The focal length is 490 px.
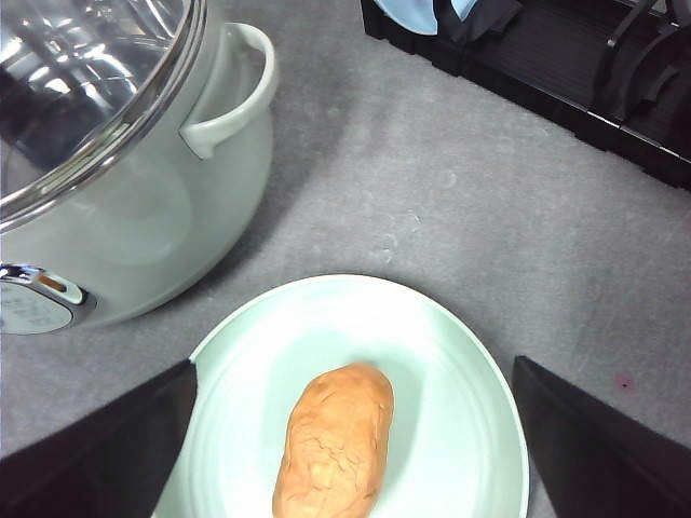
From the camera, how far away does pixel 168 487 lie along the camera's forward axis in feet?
0.881

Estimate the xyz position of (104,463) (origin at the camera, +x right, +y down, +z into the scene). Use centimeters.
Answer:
(-4.3, 3.6, 8.5)

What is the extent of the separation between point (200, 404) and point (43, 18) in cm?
28.5

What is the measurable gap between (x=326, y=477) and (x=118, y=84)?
0.315 m

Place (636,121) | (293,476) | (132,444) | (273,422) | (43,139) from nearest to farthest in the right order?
1. (132,444)
2. (293,476)
3. (273,422)
4. (636,121)
5. (43,139)

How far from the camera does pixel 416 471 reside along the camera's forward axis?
0.270 meters

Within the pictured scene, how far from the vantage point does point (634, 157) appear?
32.5 centimetres

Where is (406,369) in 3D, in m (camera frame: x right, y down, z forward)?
(0.031, 0.067, 0.292)

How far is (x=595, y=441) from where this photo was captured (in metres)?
0.089

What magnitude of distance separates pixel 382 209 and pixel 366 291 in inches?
2.82

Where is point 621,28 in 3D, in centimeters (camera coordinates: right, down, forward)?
(15.3, -13.2, 28.2)

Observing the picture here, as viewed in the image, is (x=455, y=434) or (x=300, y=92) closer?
(x=455, y=434)

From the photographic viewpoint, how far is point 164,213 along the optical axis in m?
0.254

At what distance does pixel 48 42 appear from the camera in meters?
0.346

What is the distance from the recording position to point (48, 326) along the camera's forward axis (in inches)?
10.67

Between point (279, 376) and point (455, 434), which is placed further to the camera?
point (279, 376)

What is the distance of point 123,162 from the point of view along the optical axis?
0.221 m

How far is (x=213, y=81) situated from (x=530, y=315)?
225 mm

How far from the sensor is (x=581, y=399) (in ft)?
0.332

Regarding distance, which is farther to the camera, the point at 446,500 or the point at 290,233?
the point at 290,233

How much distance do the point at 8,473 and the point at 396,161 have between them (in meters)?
0.315

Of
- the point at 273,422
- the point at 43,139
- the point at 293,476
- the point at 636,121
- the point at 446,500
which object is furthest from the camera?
the point at 43,139

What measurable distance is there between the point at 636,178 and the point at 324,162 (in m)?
0.215
